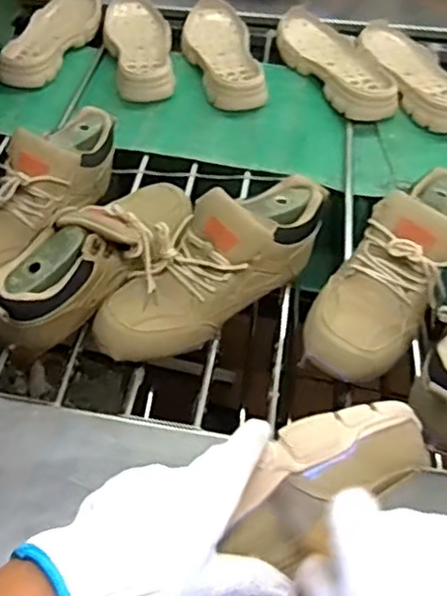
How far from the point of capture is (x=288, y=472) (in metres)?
0.471

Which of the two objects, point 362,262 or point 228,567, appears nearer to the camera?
point 228,567

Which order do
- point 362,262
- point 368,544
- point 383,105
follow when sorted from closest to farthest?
point 368,544
point 362,262
point 383,105

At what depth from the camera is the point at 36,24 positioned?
1.063 metres

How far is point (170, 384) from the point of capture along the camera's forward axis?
1.016 m

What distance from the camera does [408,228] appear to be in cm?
68.9

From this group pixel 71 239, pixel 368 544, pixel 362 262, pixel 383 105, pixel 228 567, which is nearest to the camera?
pixel 368 544

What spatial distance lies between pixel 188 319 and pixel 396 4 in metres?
1.123

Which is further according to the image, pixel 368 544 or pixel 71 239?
pixel 71 239

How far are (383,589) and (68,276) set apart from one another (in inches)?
15.57

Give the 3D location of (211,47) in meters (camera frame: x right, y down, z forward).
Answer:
(-0.021, -0.411, 1.047)

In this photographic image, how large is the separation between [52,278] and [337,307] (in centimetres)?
28.0

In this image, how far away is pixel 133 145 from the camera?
0.909m

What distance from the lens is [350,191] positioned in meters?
0.896

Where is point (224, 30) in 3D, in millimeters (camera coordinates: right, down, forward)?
(1, -453, 1080)

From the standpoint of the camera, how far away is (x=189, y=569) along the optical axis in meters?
0.399

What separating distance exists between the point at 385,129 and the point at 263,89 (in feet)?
0.617

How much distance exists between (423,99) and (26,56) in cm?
61.6

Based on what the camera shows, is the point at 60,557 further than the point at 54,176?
No

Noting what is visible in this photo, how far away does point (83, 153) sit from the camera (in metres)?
0.735

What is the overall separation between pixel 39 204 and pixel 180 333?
0.704 feet

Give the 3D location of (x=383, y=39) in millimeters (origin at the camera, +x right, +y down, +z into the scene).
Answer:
(268, -439, 1108)

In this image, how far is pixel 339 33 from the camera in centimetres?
111.1
